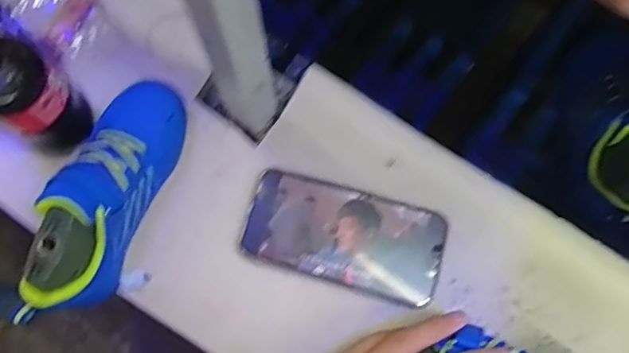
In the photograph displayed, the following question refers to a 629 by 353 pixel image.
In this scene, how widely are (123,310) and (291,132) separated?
2.873 ft

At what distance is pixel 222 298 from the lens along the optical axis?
44.2cm

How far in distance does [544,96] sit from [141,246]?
1.338ft

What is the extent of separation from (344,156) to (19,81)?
0.254 meters

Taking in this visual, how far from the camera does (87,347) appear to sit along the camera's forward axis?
3.899ft

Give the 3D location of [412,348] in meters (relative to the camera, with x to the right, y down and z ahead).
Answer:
(0.069, 0.121, 0.380)

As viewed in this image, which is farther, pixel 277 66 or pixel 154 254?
pixel 277 66

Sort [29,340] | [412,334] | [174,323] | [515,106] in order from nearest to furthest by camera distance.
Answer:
[412,334]
[174,323]
[515,106]
[29,340]

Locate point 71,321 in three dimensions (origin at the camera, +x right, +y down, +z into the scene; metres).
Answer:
(-0.529, 0.316, 1.172)

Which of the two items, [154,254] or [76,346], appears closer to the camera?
[154,254]

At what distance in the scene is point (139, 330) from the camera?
1.147 m

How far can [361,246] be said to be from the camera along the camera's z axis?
441mm

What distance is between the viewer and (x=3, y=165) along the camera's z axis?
1.613 feet

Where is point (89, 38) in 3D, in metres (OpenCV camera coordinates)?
(-0.206, -0.127, 0.494)

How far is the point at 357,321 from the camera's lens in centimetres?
43.2

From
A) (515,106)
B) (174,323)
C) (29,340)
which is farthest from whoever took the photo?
(29,340)

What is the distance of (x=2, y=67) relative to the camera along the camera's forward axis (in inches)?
14.14

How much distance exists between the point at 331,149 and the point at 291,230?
8.1 centimetres

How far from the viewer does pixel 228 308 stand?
440mm

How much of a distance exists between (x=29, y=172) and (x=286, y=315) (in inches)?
10.83

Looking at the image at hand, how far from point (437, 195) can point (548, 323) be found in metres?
0.134

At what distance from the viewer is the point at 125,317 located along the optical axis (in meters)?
1.169

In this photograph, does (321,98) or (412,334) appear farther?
(321,98)
